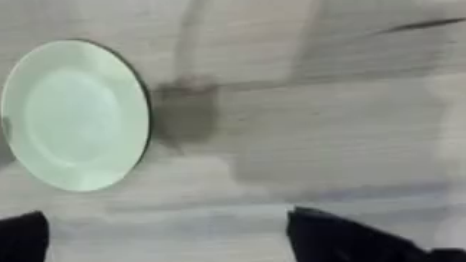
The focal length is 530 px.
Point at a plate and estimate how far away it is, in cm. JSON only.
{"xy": [74, 95], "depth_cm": 39.3}
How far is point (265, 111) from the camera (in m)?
0.382
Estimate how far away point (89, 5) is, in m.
0.376
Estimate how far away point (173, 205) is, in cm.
41.5
